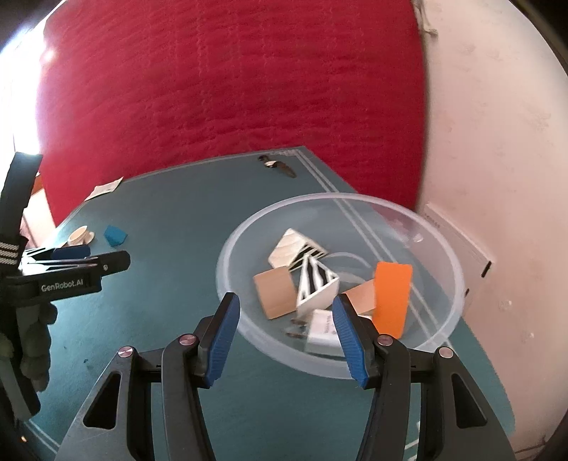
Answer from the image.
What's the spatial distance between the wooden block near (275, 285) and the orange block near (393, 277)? 9.6 cm
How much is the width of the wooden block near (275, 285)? 3.1 cm
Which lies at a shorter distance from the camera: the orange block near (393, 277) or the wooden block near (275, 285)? the orange block
